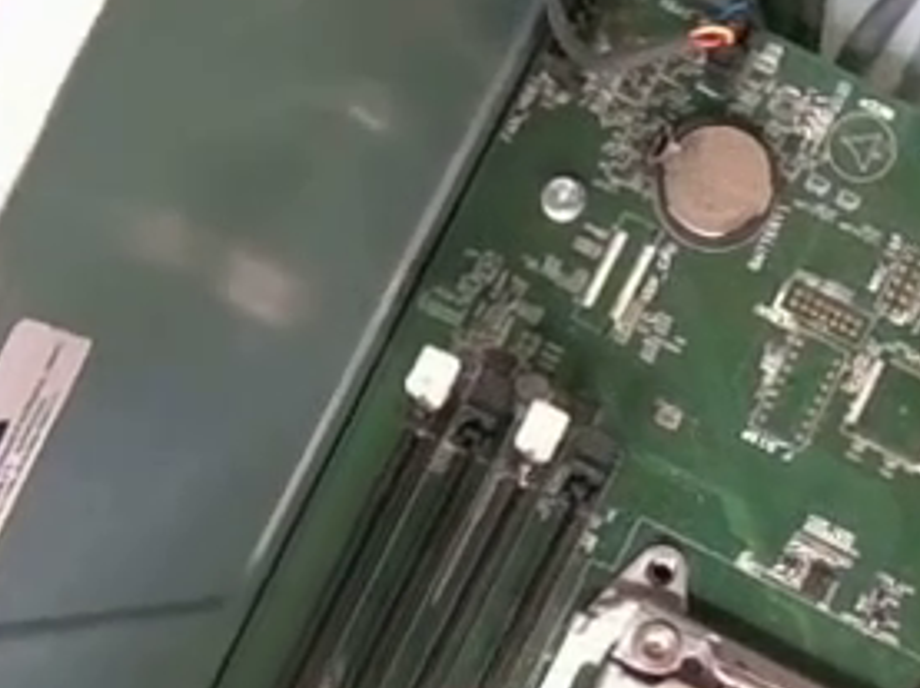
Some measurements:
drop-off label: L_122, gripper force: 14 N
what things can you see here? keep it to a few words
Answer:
circuit board, coin battery, memory slots, screw, metal panel, label, wires
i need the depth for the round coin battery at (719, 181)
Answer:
23.4 centimeters
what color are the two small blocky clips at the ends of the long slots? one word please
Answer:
white
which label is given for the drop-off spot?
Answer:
the drop-off label is L_122.
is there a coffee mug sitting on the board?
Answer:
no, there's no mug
